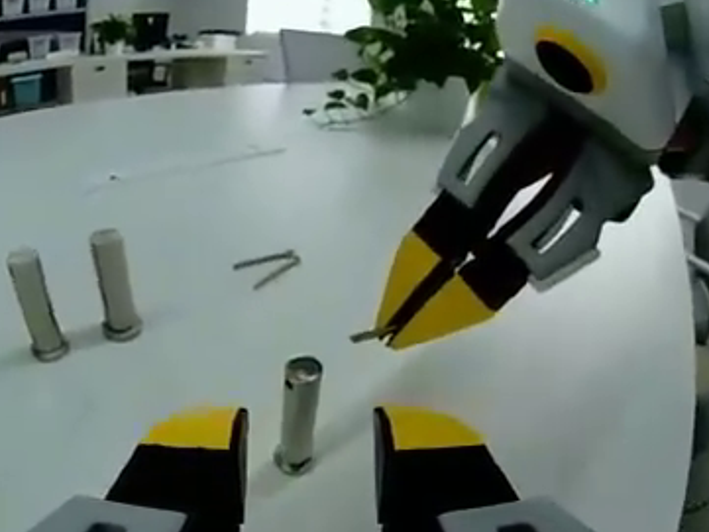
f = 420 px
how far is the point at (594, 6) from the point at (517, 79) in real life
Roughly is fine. About 7cm.
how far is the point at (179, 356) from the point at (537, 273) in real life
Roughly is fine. About 19cm.
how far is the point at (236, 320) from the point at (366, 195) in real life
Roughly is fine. About 26cm.
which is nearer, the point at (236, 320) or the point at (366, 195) The point at (236, 320).
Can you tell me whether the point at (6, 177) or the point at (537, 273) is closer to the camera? The point at (537, 273).
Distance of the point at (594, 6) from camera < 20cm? Yep.
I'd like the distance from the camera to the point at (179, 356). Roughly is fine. About 22cm.
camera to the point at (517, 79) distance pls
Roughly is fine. About 15cm.
